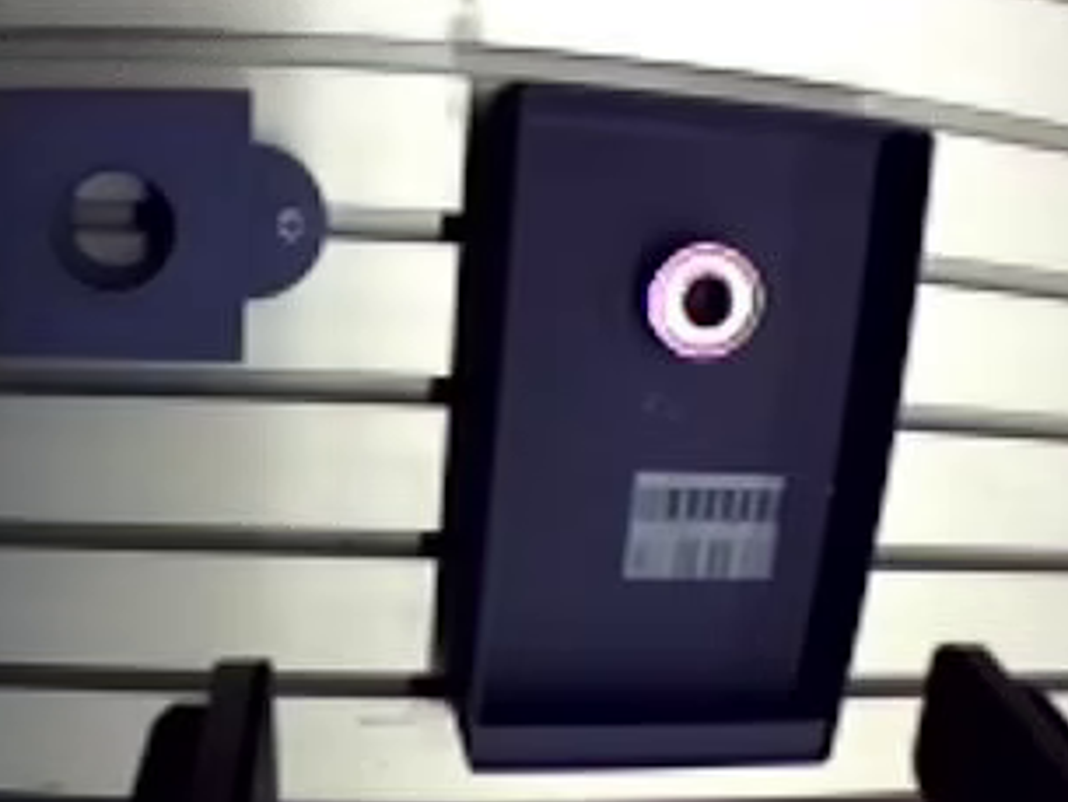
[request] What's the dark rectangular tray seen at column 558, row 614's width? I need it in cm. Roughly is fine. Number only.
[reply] 14
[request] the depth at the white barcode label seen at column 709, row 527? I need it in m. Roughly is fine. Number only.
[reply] 0.42
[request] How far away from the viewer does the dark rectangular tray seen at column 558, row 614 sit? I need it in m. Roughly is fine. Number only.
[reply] 0.43
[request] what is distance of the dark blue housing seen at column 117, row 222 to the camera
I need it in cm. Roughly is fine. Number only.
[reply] 37
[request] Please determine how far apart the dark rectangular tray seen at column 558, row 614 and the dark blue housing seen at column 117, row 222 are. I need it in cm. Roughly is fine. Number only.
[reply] 18
